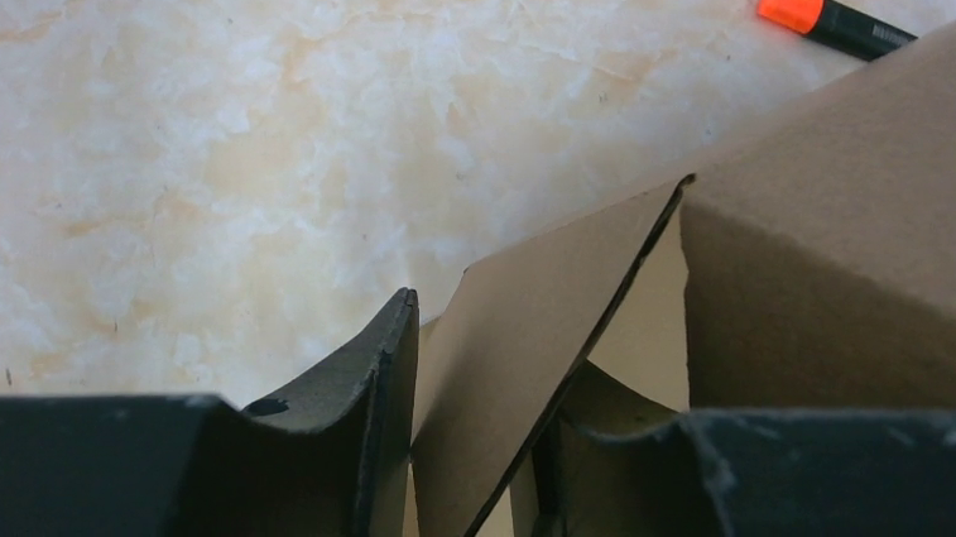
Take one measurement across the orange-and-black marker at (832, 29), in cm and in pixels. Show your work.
Physical span ≈ 2.4 cm
Opposite edges: (827, 44), (843, 5)
Span in the image = √((843 - 827)² + (44 - 5)²) = 42 px
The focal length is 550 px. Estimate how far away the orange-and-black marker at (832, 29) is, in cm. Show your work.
Distance from the camera = focal length · physical span / span in the image = 550 · 2.4 / 42 = 31.4 cm
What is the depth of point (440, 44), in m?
0.331
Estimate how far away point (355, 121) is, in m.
0.317
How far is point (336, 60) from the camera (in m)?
0.326
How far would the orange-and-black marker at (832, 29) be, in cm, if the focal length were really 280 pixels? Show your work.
Distance from the camera = focal length · physical span / span in the image = 280 · 2.4 / 42 = 16.0 cm
